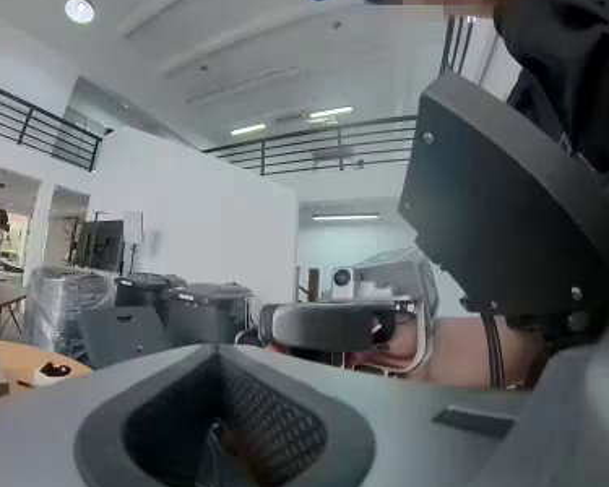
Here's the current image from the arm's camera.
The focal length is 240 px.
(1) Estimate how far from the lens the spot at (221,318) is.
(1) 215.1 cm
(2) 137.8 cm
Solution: (1)
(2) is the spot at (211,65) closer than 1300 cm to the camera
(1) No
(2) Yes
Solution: (2)
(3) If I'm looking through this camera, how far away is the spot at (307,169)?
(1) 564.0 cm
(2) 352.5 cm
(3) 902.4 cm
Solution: (1)
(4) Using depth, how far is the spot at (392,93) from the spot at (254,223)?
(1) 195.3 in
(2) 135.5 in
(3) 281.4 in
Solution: (3)
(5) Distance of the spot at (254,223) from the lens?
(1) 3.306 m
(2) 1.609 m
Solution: (1)
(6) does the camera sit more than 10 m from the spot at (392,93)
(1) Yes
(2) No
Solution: (2)
